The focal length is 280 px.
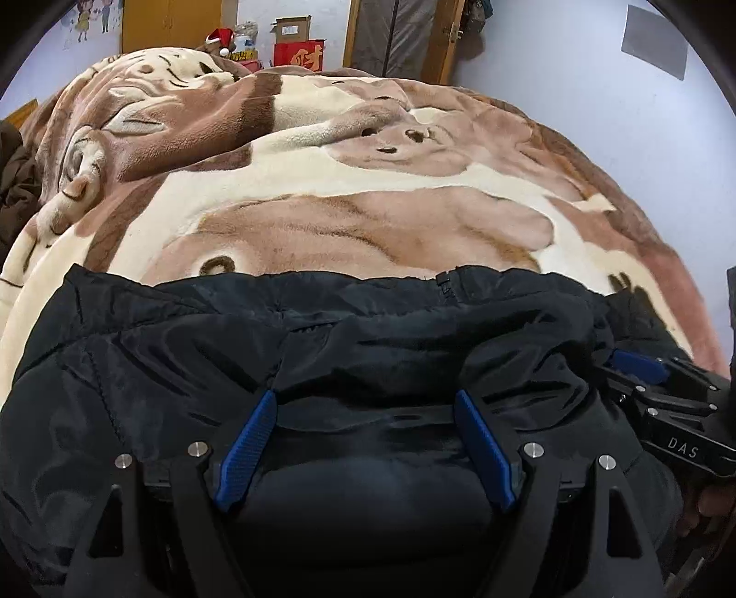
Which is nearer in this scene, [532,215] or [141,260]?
[141,260]

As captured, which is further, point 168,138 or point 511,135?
point 511,135

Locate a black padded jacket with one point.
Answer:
(322, 331)

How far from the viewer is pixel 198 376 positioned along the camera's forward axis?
12.5 cm

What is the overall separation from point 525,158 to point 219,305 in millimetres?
583

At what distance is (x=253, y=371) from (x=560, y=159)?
2.214 ft

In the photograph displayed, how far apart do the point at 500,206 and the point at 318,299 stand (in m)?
0.254

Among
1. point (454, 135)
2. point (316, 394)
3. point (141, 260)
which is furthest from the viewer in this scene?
point (454, 135)

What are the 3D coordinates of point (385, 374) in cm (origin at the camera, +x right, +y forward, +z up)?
(0.9, 12.2, -2.6)

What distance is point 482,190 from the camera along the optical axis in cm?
30.9

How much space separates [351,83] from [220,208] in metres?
0.427

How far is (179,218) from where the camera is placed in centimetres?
23.2

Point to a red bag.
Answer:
[299, 51]

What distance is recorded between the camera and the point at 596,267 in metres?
0.258

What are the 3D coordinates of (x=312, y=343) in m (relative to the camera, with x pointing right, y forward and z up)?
(-0.025, 0.137, -0.014)

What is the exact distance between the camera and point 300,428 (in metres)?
0.115

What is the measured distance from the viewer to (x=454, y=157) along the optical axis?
355 mm

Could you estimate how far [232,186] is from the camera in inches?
10.62

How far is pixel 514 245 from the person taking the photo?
251 mm
